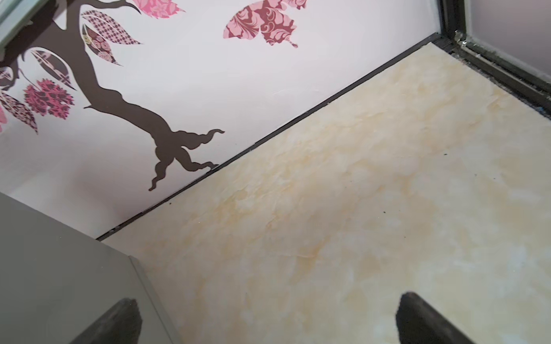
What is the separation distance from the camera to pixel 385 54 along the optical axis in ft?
1.762

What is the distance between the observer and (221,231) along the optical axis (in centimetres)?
49.8

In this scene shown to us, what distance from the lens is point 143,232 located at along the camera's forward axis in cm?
63.1

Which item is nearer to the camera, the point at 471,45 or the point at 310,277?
the point at 310,277

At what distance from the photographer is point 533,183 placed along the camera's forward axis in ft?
0.953

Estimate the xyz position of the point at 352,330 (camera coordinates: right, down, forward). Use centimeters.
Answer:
(8.3, 16.1, 30.4)

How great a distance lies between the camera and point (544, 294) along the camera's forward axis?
244 millimetres

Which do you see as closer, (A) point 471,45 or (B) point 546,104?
(B) point 546,104

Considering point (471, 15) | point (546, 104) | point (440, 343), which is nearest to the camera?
point (440, 343)

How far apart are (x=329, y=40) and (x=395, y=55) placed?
0.142m

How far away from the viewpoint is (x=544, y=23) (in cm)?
34.8

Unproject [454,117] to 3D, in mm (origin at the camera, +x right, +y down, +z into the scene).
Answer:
(250, -73, 378)

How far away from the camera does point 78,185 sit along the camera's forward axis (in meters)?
0.646

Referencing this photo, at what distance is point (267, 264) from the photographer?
40.8 cm

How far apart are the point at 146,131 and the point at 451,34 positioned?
646 mm

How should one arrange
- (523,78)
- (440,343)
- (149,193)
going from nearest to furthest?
(440,343)
(523,78)
(149,193)

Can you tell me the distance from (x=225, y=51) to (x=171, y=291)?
0.427 m

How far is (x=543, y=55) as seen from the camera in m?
0.377

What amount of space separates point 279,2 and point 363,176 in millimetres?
321

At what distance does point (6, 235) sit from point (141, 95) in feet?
1.012

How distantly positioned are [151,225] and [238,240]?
0.935 feet

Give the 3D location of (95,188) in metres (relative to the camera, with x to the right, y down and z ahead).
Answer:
(-0.453, 0.038, 0.662)

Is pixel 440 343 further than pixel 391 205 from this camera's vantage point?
No
